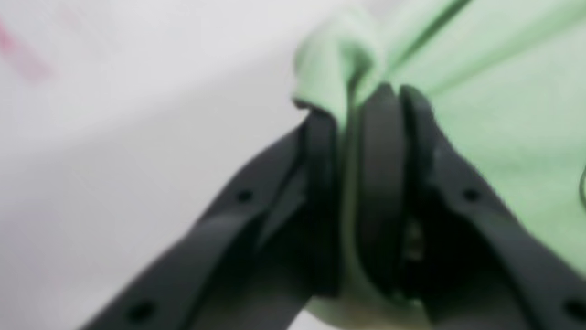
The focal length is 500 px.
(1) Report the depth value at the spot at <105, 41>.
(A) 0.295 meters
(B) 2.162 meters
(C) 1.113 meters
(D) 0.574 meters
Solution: A
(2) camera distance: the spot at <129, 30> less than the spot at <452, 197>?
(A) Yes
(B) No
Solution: B
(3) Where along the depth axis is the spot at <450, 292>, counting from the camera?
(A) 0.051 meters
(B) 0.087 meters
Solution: B
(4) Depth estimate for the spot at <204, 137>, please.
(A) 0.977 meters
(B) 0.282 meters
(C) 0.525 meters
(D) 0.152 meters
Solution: B
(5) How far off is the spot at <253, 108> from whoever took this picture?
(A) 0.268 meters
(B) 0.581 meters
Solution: A
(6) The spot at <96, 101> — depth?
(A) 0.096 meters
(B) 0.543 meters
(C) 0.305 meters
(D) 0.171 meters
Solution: C
